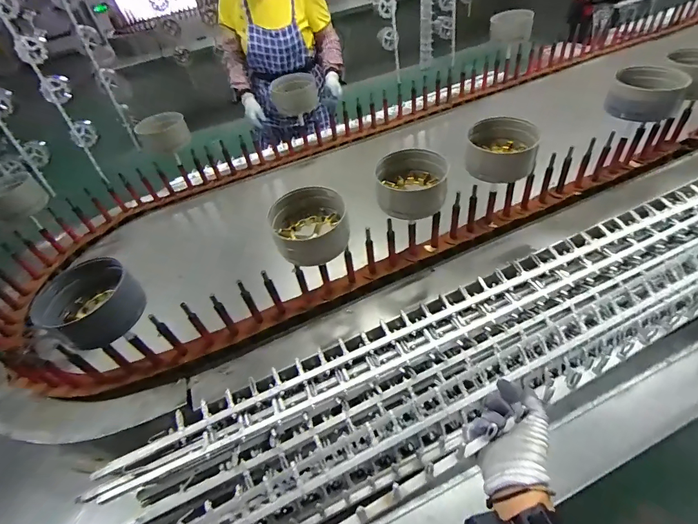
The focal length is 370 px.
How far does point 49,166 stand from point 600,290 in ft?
8.169

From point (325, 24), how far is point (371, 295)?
4.630 feet

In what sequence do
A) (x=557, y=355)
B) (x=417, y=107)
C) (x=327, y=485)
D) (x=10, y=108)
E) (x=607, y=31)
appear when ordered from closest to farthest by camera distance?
(x=327, y=485) → (x=557, y=355) → (x=417, y=107) → (x=607, y=31) → (x=10, y=108)

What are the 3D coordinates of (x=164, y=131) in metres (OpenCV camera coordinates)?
(-0.522, -0.368, 1.048)

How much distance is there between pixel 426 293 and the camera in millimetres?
841

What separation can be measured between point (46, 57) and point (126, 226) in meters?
1.416

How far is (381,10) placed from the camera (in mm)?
2422

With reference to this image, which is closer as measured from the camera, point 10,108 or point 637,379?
point 637,379

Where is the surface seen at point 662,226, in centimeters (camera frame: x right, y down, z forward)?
(72.4, -8.3, 85.3)

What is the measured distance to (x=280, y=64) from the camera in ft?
5.432

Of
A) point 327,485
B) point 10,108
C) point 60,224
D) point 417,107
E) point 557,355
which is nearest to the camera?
point 327,485

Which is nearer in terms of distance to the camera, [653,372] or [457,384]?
[457,384]

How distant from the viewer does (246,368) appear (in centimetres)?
75.4

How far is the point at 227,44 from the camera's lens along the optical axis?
162.5cm

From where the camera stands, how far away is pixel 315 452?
2.121 ft

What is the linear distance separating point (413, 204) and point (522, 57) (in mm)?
1143

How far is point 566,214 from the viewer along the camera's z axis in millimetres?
1074

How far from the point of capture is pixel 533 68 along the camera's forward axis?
1483mm

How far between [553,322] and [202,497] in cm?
73.3

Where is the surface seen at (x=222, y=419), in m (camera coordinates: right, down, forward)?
(-0.232, 0.287, 0.676)

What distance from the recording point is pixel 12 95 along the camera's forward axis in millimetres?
1841

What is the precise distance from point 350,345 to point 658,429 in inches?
24.60

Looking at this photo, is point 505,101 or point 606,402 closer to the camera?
point 606,402
